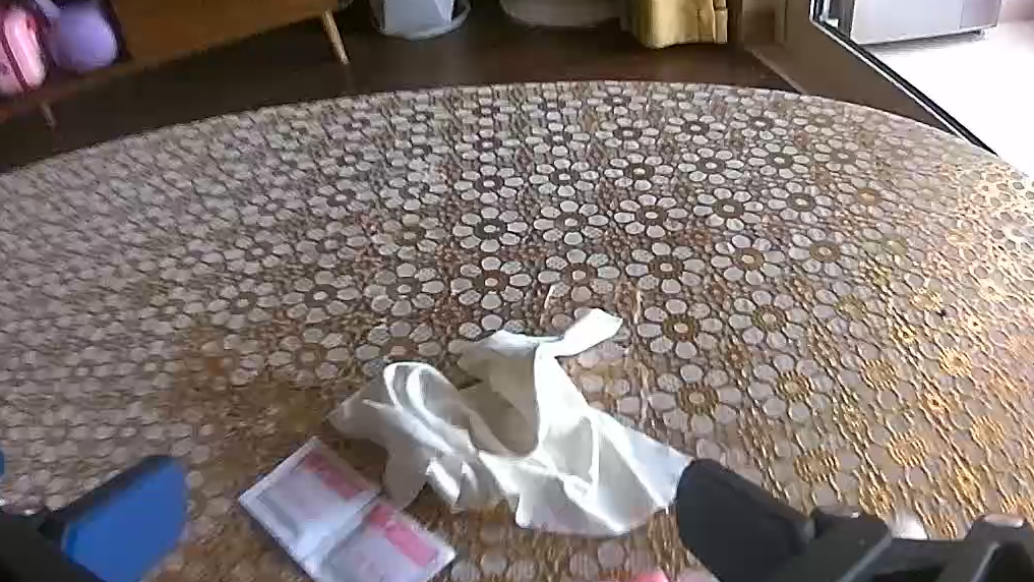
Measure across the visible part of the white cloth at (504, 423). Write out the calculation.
Real size ≈ 8.6 cm
Endpoints: (480, 341), (535, 528)
Size in pixels = sqrt((535 - 480)^2 + (528 - 341)^2) = 195 px
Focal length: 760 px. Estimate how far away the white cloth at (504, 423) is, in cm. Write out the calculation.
Distance from the camera = focal length * real size / size in pixels = 760 * 8.6 / 195 = 33.5 cm
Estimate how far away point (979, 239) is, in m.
0.374
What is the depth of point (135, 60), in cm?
152.5
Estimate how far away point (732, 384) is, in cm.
33.8
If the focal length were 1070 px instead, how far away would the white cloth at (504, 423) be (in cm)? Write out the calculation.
Distance from the camera = focal length * real size / size in pixels = 1070 * 8.6 / 195 = 47.2 cm
